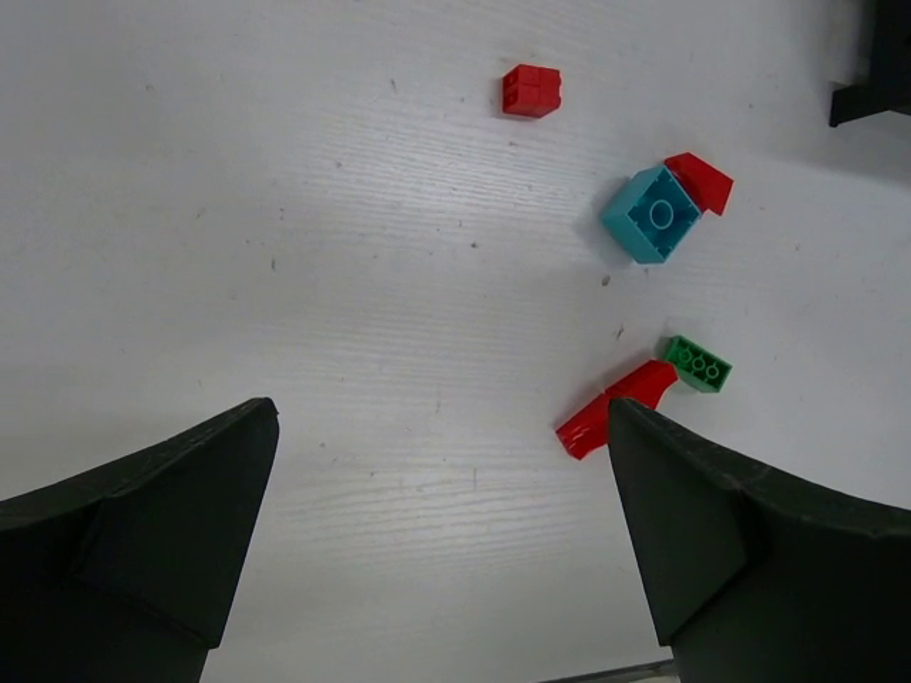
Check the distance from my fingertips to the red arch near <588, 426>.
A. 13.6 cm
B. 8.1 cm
A
